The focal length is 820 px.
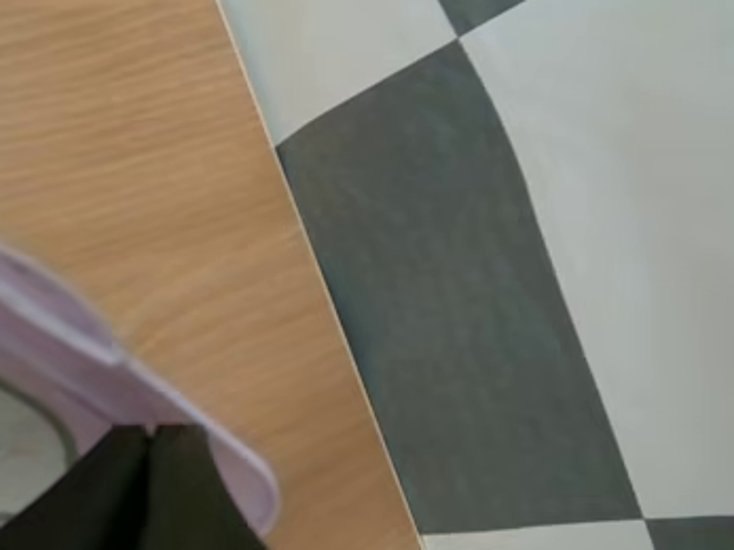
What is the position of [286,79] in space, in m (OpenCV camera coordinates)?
(-0.030, -0.073, 0.301)

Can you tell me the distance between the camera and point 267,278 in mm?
293

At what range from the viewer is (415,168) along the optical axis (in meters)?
0.280

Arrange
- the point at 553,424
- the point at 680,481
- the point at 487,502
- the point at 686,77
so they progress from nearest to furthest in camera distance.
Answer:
the point at 686,77
the point at 680,481
the point at 553,424
the point at 487,502

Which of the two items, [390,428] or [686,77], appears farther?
[390,428]

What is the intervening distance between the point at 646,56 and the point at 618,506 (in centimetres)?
13.1

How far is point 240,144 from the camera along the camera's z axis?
30.1 centimetres

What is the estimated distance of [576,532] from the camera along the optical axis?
0.886 feet

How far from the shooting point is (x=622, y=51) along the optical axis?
0.229m

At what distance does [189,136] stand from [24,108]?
6.1cm

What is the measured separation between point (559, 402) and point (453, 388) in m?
0.038

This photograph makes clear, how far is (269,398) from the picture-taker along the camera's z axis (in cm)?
28.1

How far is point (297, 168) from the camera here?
30.8cm

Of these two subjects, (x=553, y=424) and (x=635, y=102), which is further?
(x=553, y=424)

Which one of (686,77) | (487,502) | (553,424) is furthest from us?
(487,502)

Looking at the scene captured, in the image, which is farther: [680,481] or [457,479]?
[457,479]

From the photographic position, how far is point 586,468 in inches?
10.39

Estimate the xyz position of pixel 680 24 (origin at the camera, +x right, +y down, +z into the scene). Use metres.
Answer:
(0.078, -0.063, 0.215)

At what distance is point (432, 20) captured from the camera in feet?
0.856

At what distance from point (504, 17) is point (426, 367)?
0.120 m

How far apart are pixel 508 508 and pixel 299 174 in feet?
0.452

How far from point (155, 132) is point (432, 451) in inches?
5.86

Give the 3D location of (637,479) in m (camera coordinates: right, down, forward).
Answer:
(0.077, 0.059, 0.253)
